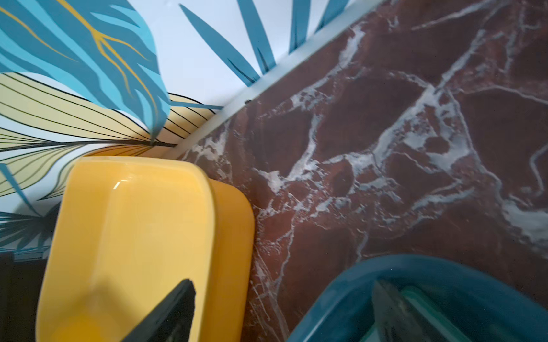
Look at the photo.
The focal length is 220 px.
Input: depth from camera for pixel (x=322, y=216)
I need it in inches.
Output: 7.4 in
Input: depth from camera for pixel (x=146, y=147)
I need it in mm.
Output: 356 mm
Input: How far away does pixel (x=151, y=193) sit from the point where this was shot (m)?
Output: 0.331 m
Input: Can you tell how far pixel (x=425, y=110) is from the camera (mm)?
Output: 155 mm
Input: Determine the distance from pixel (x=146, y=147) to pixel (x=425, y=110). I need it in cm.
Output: 37.3 cm
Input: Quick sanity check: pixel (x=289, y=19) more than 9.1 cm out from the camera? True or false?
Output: true
